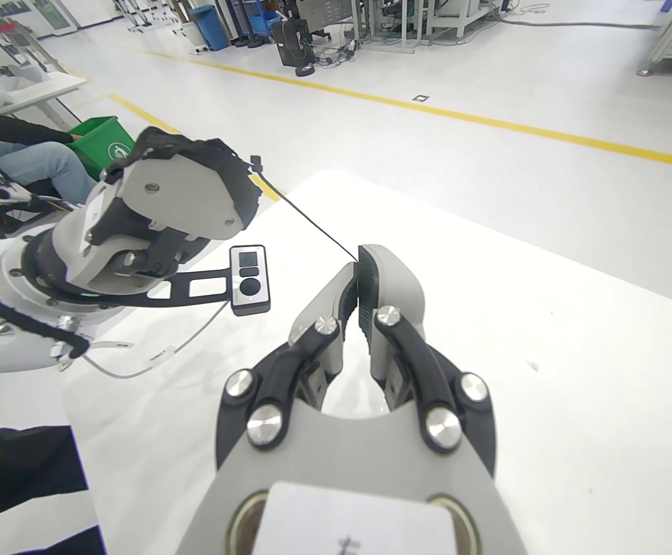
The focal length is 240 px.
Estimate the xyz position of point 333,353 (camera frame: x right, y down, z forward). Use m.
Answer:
(-0.008, 0.032, 0.080)

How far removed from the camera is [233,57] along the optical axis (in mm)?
3621

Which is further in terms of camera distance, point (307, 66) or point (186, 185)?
point (307, 66)

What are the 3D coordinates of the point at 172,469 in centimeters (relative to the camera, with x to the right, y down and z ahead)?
(-20.7, 23.6, 26.3)

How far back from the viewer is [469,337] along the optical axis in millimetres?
305

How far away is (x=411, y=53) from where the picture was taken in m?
2.84

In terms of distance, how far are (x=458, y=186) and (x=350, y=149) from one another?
88.5cm

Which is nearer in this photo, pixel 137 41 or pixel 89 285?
pixel 89 285

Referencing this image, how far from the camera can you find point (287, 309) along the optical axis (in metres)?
0.36

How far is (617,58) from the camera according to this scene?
2.12 meters

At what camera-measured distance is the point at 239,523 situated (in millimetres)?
43

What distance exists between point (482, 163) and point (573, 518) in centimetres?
172.8

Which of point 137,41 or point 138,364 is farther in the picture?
point 137,41

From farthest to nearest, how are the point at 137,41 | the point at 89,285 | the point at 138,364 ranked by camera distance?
1. the point at 137,41
2. the point at 138,364
3. the point at 89,285

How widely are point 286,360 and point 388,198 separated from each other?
1.501ft

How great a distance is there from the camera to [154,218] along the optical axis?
12.0 centimetres

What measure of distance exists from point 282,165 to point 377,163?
2.427 feet

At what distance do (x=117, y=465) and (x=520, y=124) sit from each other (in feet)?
7.96

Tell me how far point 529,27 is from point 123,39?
6.65m

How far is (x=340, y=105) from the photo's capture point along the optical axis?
2297 millimetres

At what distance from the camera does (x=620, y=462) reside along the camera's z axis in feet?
0.73

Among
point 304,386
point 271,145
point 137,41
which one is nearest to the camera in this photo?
point 304,386

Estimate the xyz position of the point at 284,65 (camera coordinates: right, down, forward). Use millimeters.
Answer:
(-957, -2598, 3135)
